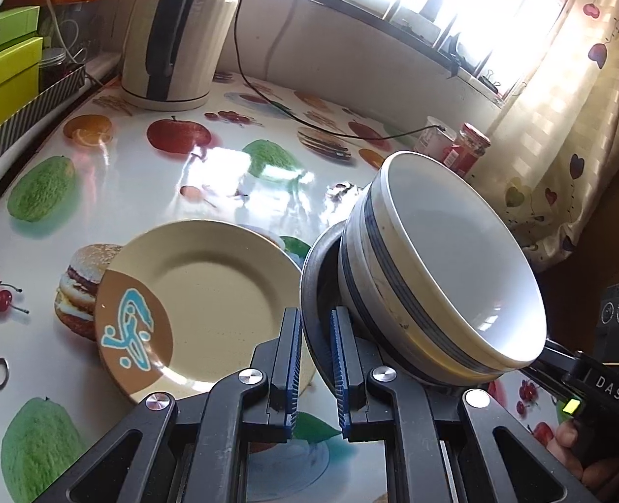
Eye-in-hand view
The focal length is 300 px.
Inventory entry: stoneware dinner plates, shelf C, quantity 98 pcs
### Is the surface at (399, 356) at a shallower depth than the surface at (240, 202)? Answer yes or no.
yes

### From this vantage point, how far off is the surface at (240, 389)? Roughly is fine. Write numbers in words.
seventy-two millimetres

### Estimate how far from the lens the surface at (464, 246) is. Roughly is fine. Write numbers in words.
one hundred fifty-two millimetres

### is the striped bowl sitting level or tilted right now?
tilted on its side

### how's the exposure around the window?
The window is blown out to white by bright daylight.

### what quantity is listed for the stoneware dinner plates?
The entry lists 98 pcs.

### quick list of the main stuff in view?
plate, bowls, kettle, jars, cable, curtain, gripper, printed tablecloth

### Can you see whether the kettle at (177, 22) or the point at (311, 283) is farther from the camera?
the kettle

